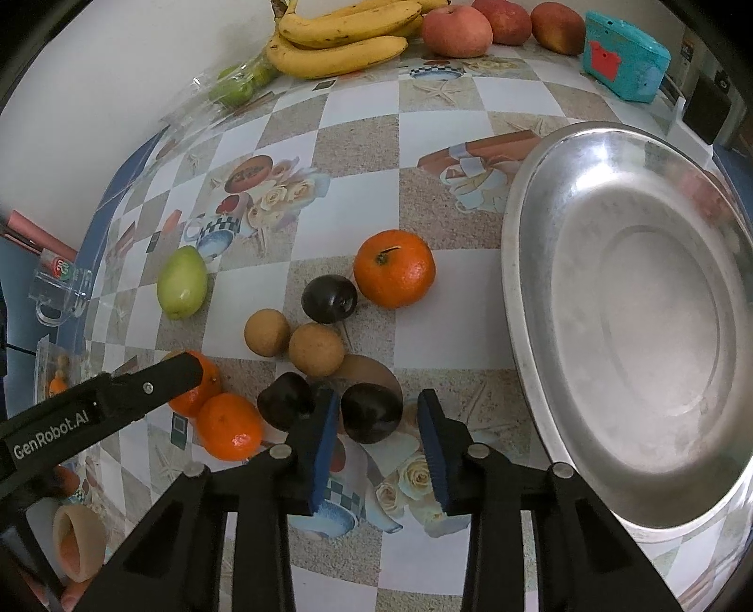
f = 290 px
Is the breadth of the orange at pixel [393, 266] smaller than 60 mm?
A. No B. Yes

B

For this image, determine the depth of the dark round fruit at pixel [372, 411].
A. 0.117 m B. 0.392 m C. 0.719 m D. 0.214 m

A

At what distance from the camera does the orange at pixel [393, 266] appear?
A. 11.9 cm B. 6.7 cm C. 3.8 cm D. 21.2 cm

A

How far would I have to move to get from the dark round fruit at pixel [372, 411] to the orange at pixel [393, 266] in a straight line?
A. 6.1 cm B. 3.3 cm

A

